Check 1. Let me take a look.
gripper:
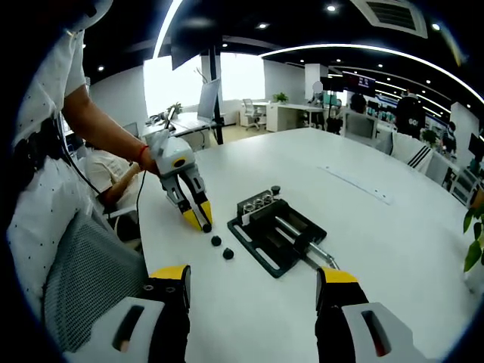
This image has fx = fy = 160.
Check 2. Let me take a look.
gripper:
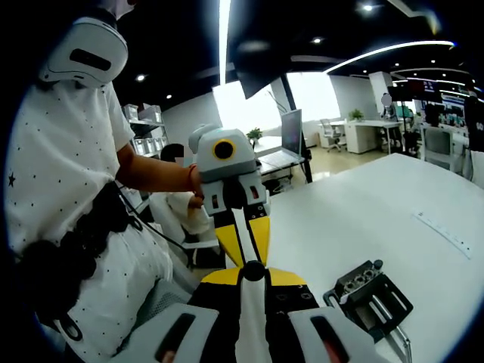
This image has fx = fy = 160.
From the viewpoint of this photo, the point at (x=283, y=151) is 100 cm away.
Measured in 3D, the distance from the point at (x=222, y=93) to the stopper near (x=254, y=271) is 477 cm.
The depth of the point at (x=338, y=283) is 22 cm.
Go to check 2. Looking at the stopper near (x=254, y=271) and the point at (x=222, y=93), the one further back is the point at (x=222, y=93).
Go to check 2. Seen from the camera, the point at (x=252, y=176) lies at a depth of 22 cm.
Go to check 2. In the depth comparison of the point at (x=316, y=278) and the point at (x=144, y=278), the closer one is the point at (x=144, y=278).
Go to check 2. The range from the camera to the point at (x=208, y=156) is 20 cm.
